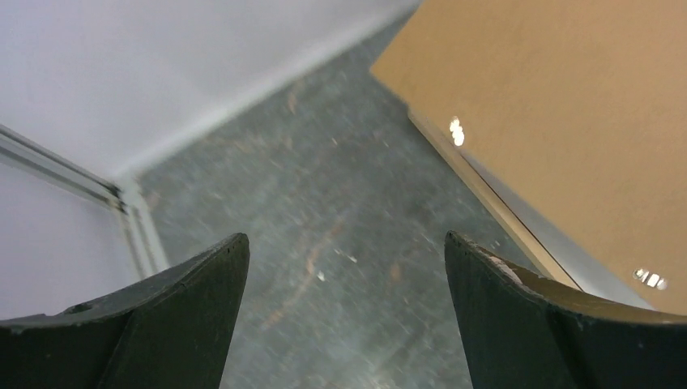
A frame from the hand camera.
Question: Next: the surface at <287, 67> or the surface at <526, 230>, which is closer to the camera? Use a full sentence.
Answer: Of the surface at <526, 230> and the surface at <287, 67>, the one nearer the lens is the surface at <526, 230>.

Question: What's the depth of the surface at <515, 48> in this frame, in millimetres? A rough figure will do. Use a full sentence.
Answer: Along the camera's viewing axis, the surface at <515, 48> is 301 millimetres out.

Question: Can you measure the surface at <530, 246> to the surface at <209, 100>, in millimetres? A rough figure will do. Use a full sentence.
Answer: Measured in 3D, the distance from the surface at <530, 246> to the surface at <209, 100> is 526 millimetres.

